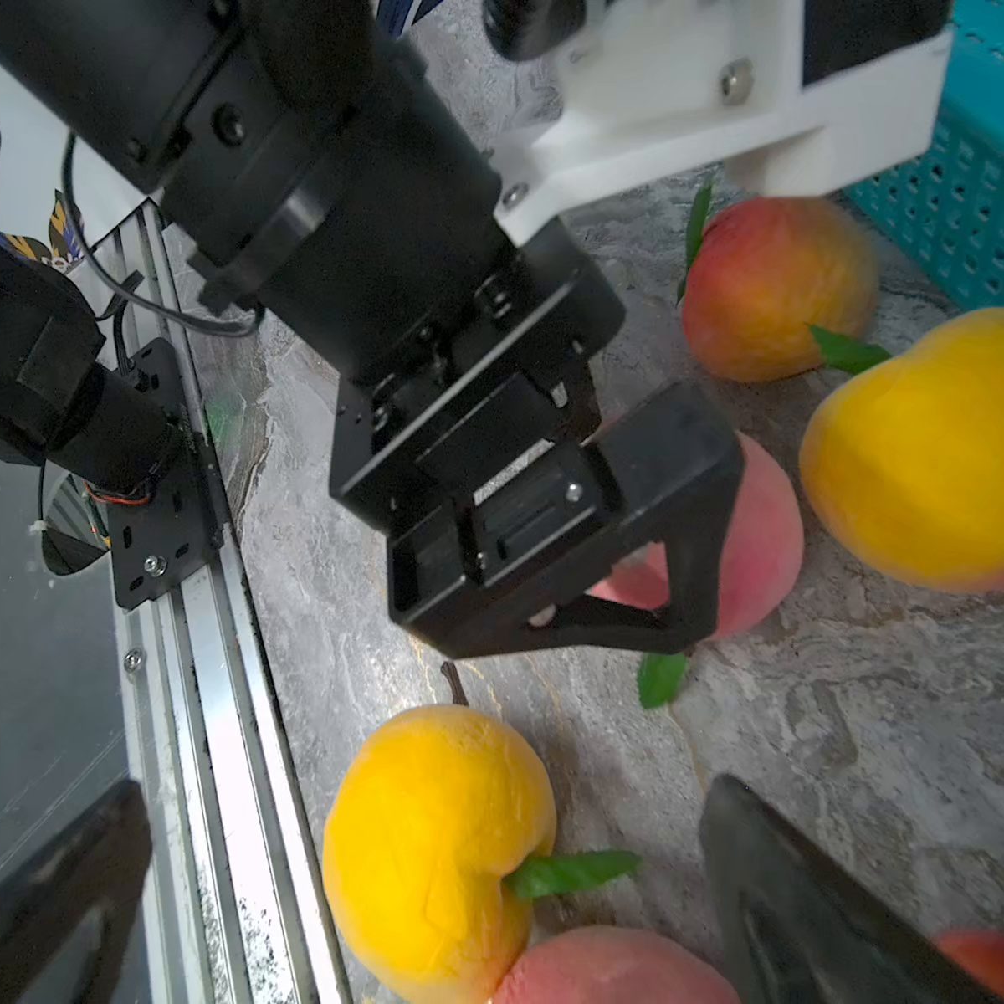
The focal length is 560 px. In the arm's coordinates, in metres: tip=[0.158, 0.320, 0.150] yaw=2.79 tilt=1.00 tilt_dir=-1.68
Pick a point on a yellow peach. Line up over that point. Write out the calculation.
Yellow peach: at (434, 835)
Going straight down, the gripper lands at: (546, 814)
Error right in the picture ≈ -0.028 m
Error up in the picture ≈ -0.005 m
Picture right, in the arm's axes = (cos(yaw), sin(yaw)) = (cos(2.79), sin(2.79)) = (-0.939, 0.344)
Picture up, in the arm's axes = (-sin(yaw), cos(yaw)) = (-0.344, -0.939)
Move = error right × picture right + error up × picture up = -0.028 × (-0.939, 0.344) + (-0.005) × (-0.344, -0.939) = (0.028, -0.005) m
New position = tip + move = (0.158, 0.320) + (0.028, -0.005) = (0.186, 0.315) m
Distance to move = √(0.028² + (-0.005)²) = 0.028 m
Lined up before the move (within 0.02 m)? 0.028 ≥ 0.02, so no
